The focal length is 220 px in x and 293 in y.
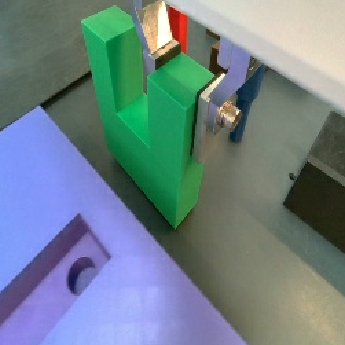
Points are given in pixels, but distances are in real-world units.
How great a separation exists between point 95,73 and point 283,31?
0.152 metres

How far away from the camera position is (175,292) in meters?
0.117

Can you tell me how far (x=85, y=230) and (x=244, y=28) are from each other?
5.41 inches

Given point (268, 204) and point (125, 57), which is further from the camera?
point (268, 204)

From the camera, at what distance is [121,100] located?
0.178 m

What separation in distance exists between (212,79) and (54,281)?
13.9 centimetres

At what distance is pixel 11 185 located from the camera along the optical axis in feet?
0.488

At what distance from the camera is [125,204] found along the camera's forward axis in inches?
8.13

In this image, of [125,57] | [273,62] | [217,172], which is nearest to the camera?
[273,62]

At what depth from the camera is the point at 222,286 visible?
171mm

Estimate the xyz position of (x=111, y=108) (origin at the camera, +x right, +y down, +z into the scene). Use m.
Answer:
(-0.051, -0.041, 0.181)

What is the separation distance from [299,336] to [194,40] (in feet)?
1.085

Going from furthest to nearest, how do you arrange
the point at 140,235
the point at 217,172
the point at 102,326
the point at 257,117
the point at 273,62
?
the point at 257,117
the point at 217,172
the point at 140,235
the point at 102,326
the point at 273,62

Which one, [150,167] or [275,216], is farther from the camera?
[275,216]

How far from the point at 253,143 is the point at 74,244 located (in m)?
0.198

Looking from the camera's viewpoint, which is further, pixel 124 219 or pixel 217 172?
pixel 217 172

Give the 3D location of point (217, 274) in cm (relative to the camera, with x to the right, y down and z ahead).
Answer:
(3.7, 6.2, 17.5)

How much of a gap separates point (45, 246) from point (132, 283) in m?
0.057

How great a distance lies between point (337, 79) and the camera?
0.055m

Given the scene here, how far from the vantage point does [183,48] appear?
245 mm

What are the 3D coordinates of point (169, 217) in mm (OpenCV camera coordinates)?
(-2, 30, 190)

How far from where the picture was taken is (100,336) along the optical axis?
106mm

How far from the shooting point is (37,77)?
0.262 metres
